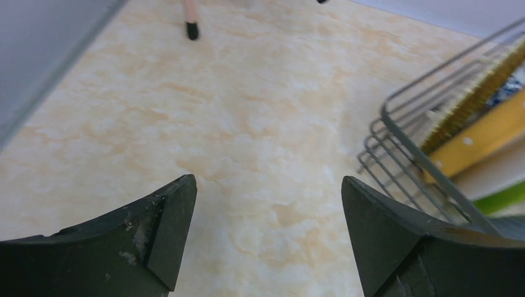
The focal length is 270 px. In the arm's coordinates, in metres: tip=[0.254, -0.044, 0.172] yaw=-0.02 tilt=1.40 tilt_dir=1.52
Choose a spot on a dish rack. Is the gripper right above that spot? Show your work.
Dish rack: at (394, 162)
Spot straight below the gripper: (241, 240)
Offset right in the image ≈ 0.201 m
Offset up in the image ≈ 0.107 m
Image right, in the arm's axes = (cos(yaw), sin(yaw)) = (cos(-0.02), sin(-0.02)) = (1.000, -0.020)
Image up, in the arm's axes = (-sin(yaw), cos(yaw)) = (0.020, 1.000)
Move = offset right × image right + offset up × image up = 0.201 × (1.000, -0.020) + 0.107 × (0.020, 1.000) = (0.203, 0.103) m
Goal = tip + move = (0.254, -0.044) + (0.203, 0.103) = (0.457, 0.059) m
Length of the move = √(0.203² + 0.103²) = 0.228 m
Lined up (within 0.02 m)? 0.228 ≥ 0.02, so no
